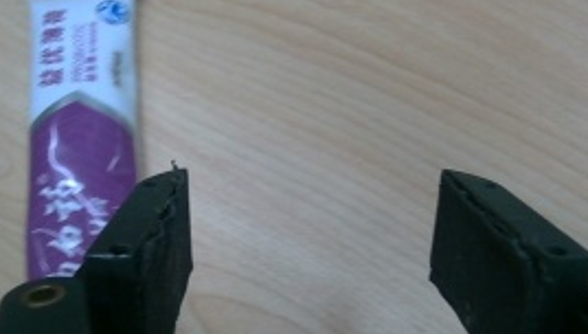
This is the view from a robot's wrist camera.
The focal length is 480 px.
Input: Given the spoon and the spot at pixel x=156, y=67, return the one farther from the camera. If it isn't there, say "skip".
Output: skip
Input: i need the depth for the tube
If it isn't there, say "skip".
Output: 0.161 meters
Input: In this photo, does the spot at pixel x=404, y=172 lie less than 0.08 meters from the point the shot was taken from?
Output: no
